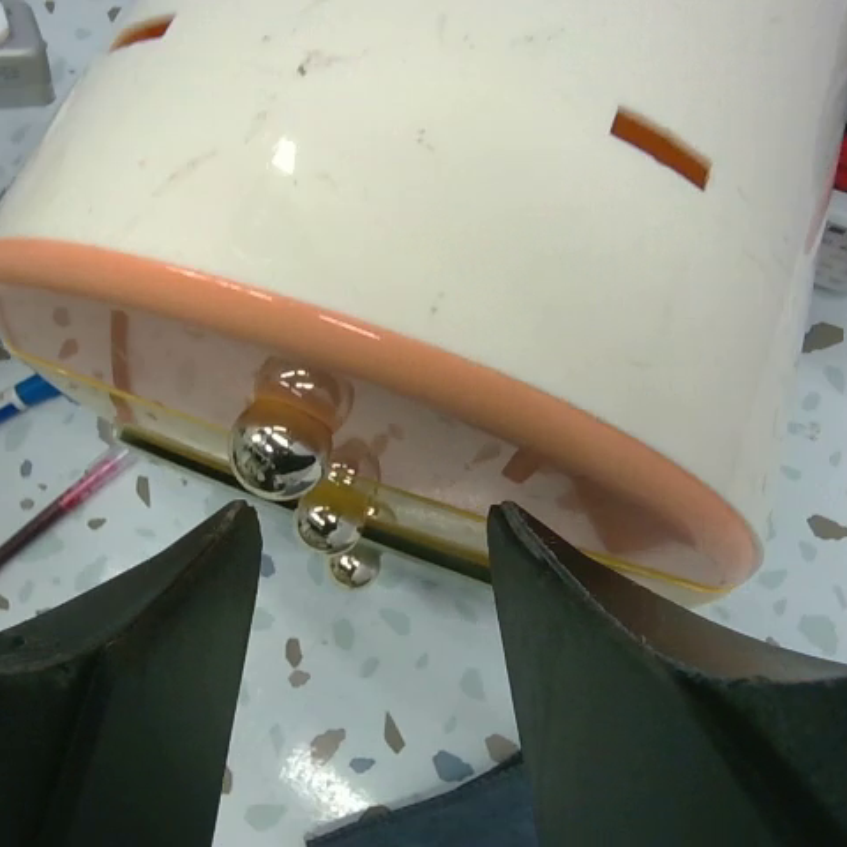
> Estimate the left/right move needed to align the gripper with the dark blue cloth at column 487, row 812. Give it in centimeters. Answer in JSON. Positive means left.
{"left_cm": -5.0}
